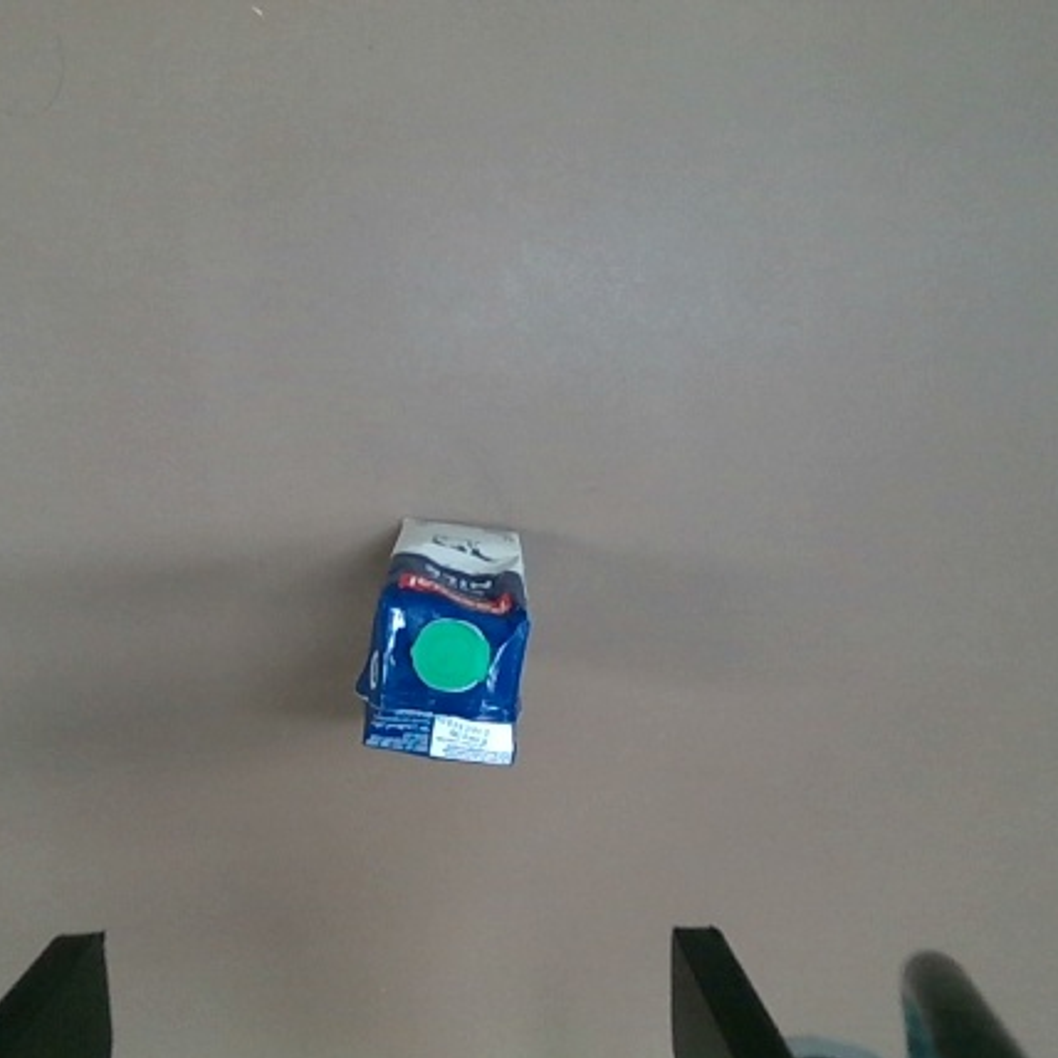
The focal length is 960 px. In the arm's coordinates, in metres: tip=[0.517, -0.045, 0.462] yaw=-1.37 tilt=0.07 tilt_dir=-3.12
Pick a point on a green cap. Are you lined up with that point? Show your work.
Green cap: pixel (451, 653)
Spot straight below the gripper: (430, 617)
Gap right in the image ≈ 0.009 m
Gap up in the image ≈ -0.015 m
Image right, in the arm's axes = (cos(yaw), sin(yaw)) = (cos(-1.37), sin(-1.37)) = (0.199, -0.980)
Image up, in the arm's axes = (-sin(yaw), cos(yaw)) = (0.980, 0.199)
Move = gap right * image right + gap up * image up = 0.009 * (0.199, -0.980) + (-0.015) * (0.980, 0.199) = (-0.013, -0.012) m
Target = tip + move = (0.517, -0.045) + (-0.013, -0.012) = (0.504, -0.057) m
Length of the move = sqrt((-0.013)^2 + (-0.012)^2) = 0.018 m
Lined up (within 0.02 m)? 0.018 < 0.02, so yes
